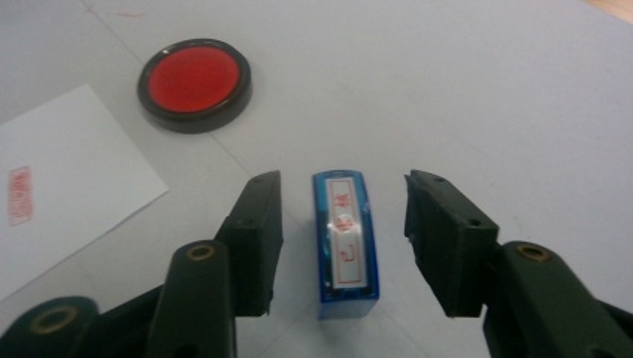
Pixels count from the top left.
### Given the spot at pixel (285,191) and the blue stamp at (345,246), return the one closer to the camera.
The blue stamp at (345,246).

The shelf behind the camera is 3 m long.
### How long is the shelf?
3 m long

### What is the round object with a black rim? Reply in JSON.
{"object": "red ink pad"}

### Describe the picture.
A gripper's two black jaws are on either side of a shiny blue stamp on a pale surface, with a round red pad and a sheet of white paper nearby.

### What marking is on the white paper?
The paper has a small red rectangular stamped mark on it.

